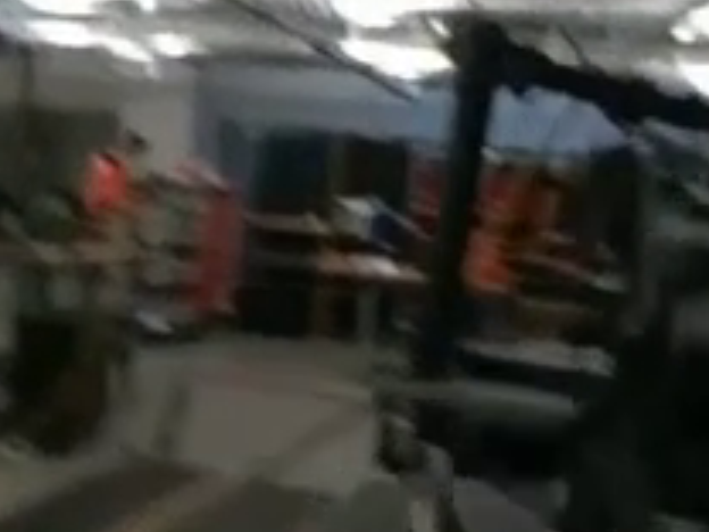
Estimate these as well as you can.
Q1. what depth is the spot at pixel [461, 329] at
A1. ~1.20 meters

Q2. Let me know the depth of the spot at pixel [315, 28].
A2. ~5.59 meters

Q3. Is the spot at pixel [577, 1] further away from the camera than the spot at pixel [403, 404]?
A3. yes

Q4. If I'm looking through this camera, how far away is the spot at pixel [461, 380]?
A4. ~1.20 meters

